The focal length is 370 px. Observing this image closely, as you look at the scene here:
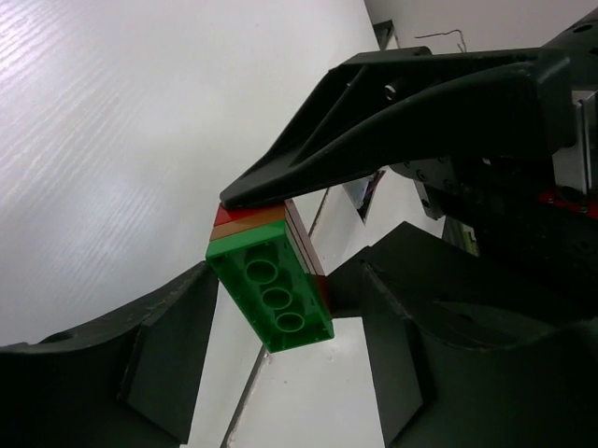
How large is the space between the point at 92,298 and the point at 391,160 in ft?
0.828

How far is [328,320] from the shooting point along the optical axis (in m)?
0.160

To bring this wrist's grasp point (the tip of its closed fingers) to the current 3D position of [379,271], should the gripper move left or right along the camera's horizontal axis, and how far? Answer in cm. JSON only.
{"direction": "right", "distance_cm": 3.5}

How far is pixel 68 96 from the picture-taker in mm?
256

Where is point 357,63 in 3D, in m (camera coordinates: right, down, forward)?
(0.022, -0.064, 0.144)

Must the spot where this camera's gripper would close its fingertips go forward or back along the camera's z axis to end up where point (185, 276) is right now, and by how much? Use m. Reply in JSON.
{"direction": "back", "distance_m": 0.024}

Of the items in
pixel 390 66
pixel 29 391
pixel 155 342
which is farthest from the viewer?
pixel 390 66

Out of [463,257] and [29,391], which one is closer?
[29,391]

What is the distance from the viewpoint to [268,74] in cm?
43.5

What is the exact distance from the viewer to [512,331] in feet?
0.457

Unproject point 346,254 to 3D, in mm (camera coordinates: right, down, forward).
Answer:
(71, 49, 598)

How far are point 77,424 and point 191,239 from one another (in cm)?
29.1

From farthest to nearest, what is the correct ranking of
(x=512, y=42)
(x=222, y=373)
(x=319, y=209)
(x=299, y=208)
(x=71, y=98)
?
1. (x=512, y=42)
2. (x=319, y=209)
3. (x=299, y=208)
4. (x=222, y=373)
5. (x=71, y=98)

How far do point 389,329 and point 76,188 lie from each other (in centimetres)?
25.2

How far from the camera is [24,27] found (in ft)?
0.768

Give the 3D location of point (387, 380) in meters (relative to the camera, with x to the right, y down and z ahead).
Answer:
(0.024, 0.043, 0.101)

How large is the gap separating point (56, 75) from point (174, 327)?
0.238 metres

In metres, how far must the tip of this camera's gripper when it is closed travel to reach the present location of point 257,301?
0.019

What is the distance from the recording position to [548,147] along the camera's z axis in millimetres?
84

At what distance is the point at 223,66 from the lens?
0.376 metres

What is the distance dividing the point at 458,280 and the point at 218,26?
1.131ft

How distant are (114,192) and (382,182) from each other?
0.538 meters

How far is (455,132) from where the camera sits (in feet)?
0.317

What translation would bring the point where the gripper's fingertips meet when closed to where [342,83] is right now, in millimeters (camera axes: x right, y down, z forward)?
(24, -79, 7)

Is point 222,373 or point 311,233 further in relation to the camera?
point 311,233

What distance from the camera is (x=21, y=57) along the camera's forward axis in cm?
23.3

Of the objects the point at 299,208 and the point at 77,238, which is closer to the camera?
the point at 77,238
